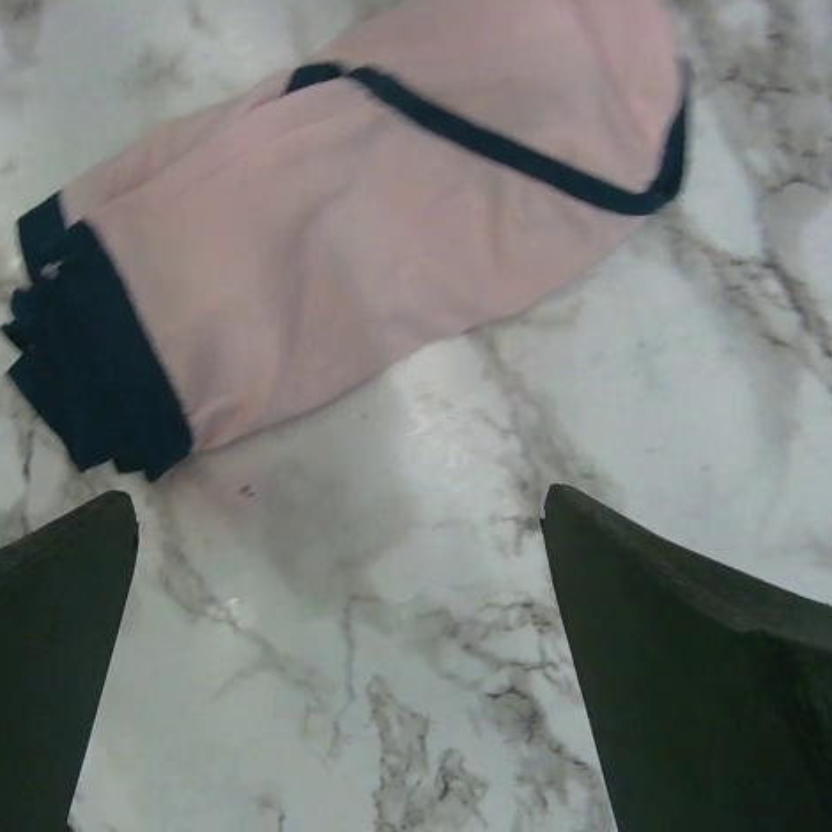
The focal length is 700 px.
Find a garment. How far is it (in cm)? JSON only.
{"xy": [399, 193], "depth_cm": 20.3}
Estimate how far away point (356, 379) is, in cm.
21.4
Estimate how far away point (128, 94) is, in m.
0.202
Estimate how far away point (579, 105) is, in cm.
21.9
